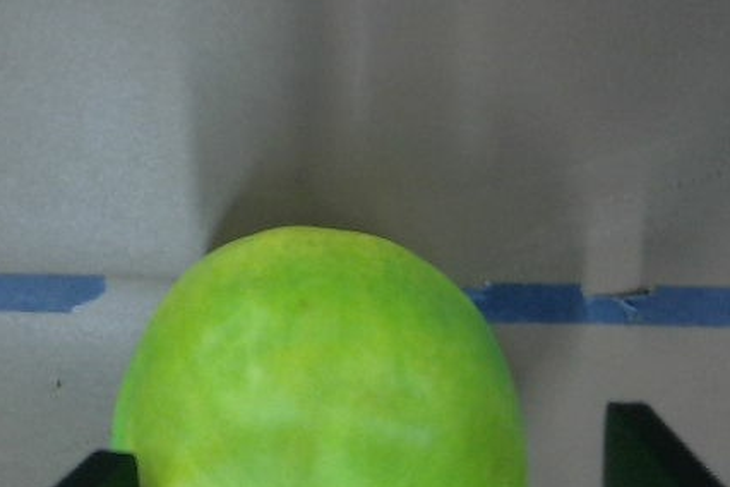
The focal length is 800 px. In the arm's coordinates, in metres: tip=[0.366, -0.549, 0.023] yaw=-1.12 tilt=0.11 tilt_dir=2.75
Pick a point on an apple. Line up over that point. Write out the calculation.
Apple: at (321, 396)
Spot straight below the gripper: (358, 361)
Gap right in the image ≈ -0.005 m
Gap up in the image ≈ 0.025 m (as if seen from straight overhead; perspective puts the point's pixel below the landing spot)
Image right, in the arm's axes = (cos(yaw), sin(yaw)) = (cos(-1.12), sin(-1.12)) = (0.436, -0.900)
Image up, in the arm's axes = (-sin(yaw), cos(yaw)) = (0.900, 0.436)
Move = gap right × image right + gap up × image up = -0.005 × (0.436, -0.900) + 0.025 × (0.900, 0.436) = (0.020, 0.015) m
Goal = tip + move = (0.366, -0.549) + (0.020, 0.015) = (0.386, -0.534) m
Length of the move = √(0.020² + 0.015²) = 0.025 m
Already lined up (within 0.02 m)? 0.025 ≥ 0.02, so no
